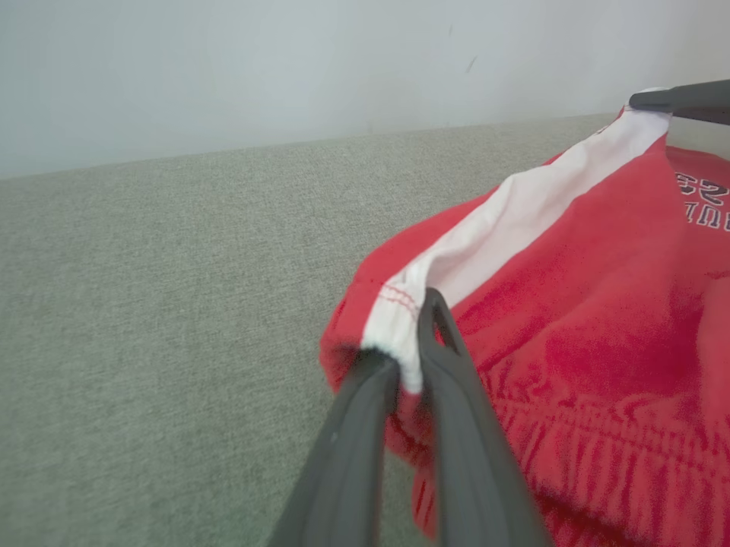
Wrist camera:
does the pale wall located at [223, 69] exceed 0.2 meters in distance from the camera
yes
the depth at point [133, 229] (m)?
~0.202 meters
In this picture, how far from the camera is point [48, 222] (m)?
~0.207 meters
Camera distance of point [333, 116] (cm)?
~43.1 centimeters
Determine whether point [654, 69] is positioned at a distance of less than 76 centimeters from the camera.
yes
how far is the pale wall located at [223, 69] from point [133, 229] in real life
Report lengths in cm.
~24.5 centimeters
